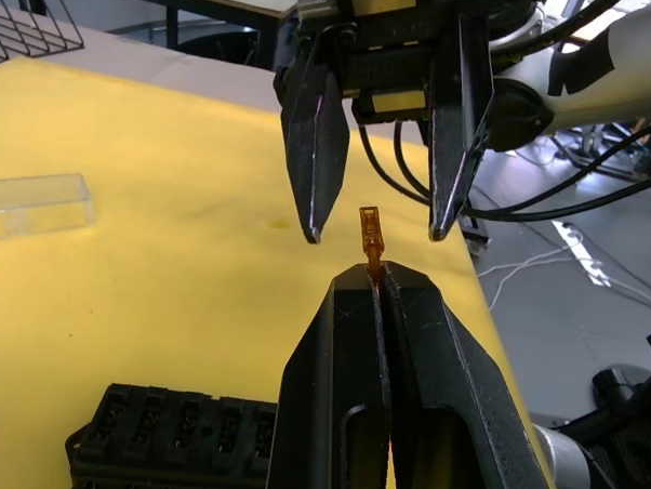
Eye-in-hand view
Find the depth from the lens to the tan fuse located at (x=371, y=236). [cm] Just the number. 9.7
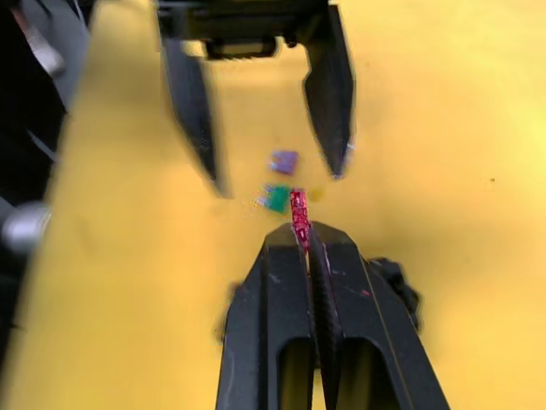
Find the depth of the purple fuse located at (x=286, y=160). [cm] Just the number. 24.0
